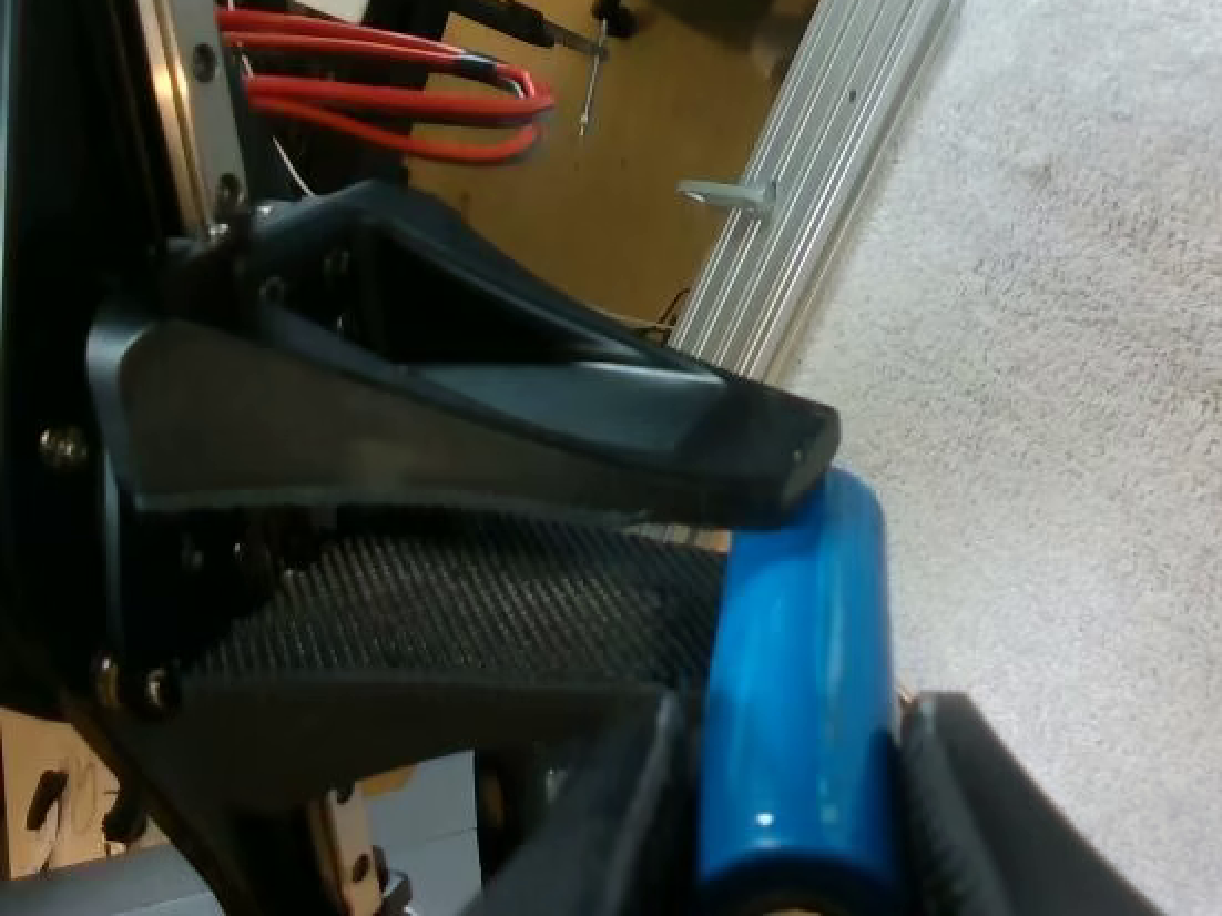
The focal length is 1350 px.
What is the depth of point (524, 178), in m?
2.596
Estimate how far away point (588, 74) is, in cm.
246.0
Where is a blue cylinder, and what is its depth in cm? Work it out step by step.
Pixel: (801, 704)
Opposite edges: (707, 699), (893, 691)
Apparent size = √((893 − 707)² + (699 − 691)²) = 186 px
True size ≈ 1.6 cm
Depth = focal length × true size ÷ apparent size = 1350 × 1.6 ÷ 186 = 11.6 cm
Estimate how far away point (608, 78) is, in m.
2.394
